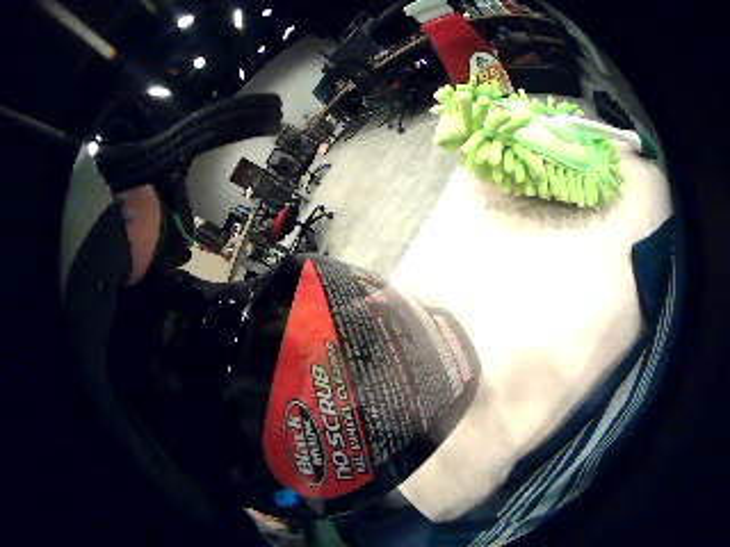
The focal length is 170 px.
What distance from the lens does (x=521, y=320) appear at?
0.096 metres

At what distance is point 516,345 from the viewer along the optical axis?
9.2 centimetres

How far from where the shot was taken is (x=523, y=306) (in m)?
0.098

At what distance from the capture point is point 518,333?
94mm
